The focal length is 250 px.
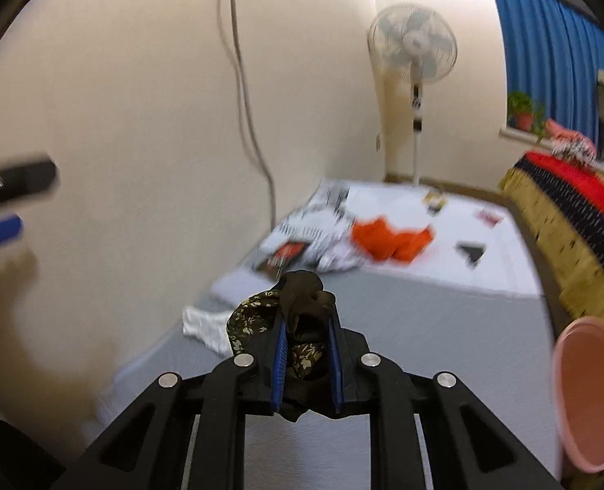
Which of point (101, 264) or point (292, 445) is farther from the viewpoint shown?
point (101, 264)

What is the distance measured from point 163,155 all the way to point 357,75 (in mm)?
862

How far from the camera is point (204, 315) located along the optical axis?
255 mm

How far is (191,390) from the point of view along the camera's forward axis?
0.067m

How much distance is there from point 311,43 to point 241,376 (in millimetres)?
653

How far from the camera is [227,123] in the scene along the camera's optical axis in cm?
31.4

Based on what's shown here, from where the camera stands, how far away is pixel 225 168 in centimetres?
33.3

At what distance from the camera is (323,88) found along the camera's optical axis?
555mm

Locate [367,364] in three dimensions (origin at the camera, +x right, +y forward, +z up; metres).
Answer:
(0.021, 0.073, -0.039)

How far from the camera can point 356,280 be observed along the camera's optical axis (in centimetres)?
33.0

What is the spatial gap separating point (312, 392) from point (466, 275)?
0.317m

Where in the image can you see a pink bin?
[591, 393]

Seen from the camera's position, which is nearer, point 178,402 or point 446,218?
point 178,402

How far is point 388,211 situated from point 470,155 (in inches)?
47.74

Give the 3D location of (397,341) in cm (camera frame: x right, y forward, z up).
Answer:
(10.2, 23.9, -10.3)

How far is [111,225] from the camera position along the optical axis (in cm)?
19.7

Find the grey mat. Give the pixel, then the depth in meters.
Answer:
(428, 320), 0.256 meters

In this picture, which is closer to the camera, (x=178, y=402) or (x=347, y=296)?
(x=178, y=402)

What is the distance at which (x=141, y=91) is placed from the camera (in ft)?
0.614
